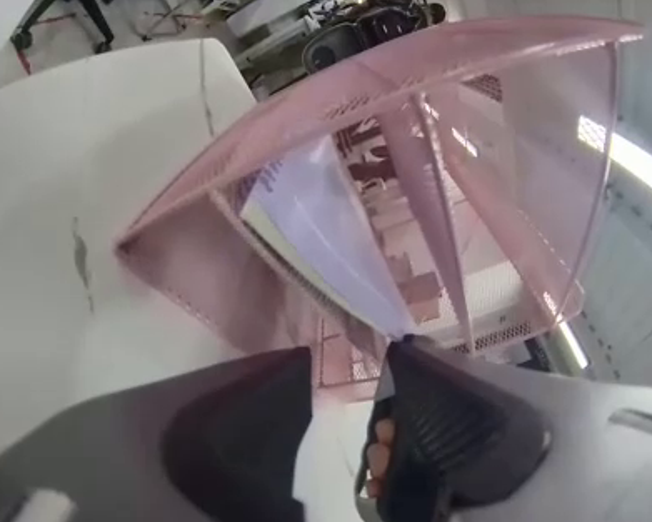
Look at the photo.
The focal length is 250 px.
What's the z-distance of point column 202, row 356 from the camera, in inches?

Approx. 6.1 in

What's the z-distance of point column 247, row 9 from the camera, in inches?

Approx. 64.9 in

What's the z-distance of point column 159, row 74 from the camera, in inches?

Approx. 6.3 in

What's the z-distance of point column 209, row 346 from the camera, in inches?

Approx. 6.4 in

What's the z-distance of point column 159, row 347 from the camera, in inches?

Approx. 5.1 in

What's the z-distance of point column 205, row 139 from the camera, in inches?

Approx. 8.2 in

